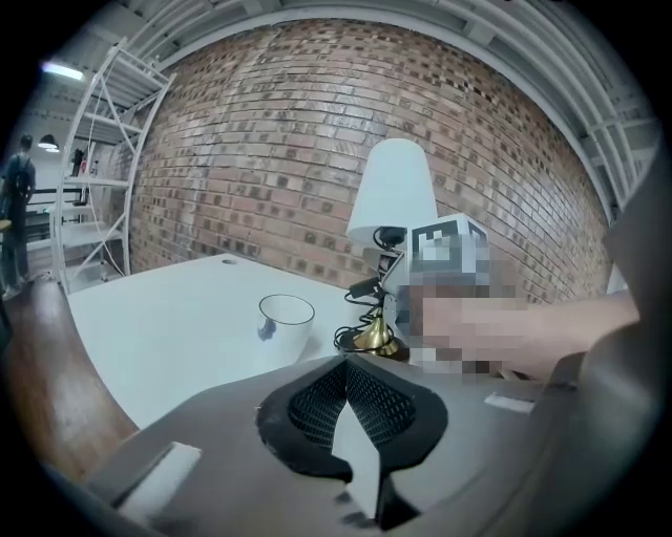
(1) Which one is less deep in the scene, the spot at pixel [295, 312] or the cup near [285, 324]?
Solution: The cup near [285, 324]
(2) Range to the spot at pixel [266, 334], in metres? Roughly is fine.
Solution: 0.18 m
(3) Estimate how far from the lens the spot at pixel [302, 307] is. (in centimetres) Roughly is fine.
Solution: 23 cm
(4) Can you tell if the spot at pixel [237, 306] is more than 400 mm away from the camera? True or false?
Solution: False
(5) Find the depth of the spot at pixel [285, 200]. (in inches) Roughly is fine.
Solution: 22 in
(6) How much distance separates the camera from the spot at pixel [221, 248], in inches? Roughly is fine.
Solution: 25 in
